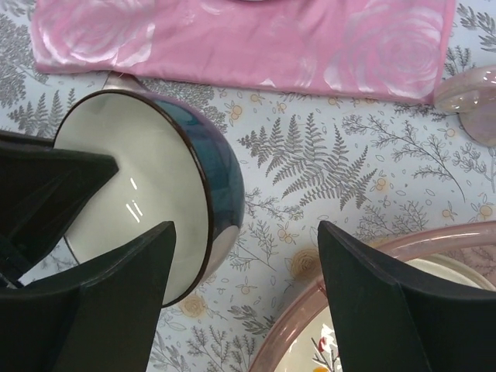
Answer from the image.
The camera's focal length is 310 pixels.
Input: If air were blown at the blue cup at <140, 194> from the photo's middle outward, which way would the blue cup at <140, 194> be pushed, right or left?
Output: Left.
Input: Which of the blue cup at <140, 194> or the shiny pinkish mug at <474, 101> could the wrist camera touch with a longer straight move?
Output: The shiny pinkish mug.
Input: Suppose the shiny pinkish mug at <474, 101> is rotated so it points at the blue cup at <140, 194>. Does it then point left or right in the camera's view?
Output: Left.
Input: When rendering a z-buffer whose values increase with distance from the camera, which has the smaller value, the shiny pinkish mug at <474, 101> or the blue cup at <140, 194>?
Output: The blue cup.
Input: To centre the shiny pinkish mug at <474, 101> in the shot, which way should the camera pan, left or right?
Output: Right.
